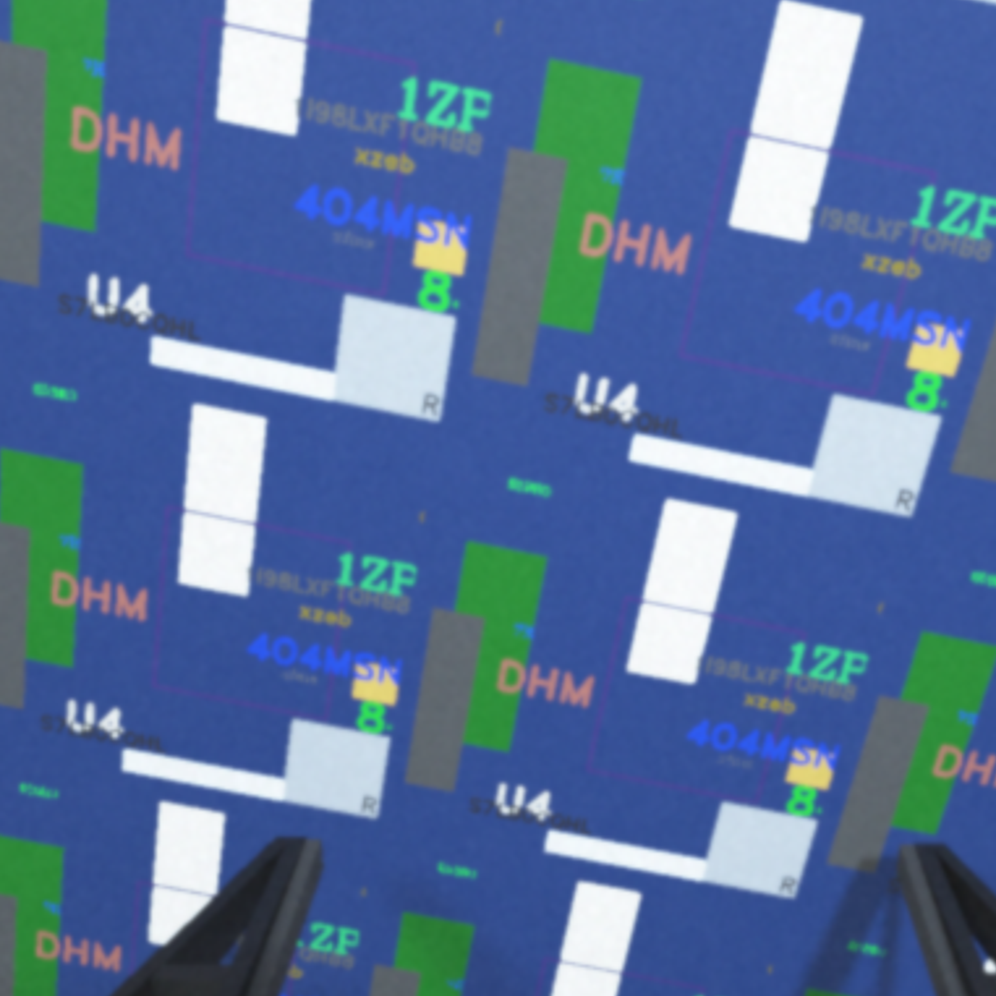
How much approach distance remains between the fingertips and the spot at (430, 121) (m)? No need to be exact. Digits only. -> 0.01
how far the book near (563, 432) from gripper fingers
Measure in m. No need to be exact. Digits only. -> 0.05
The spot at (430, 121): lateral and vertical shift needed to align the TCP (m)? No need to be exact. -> 0.02 left, then 0.08 up
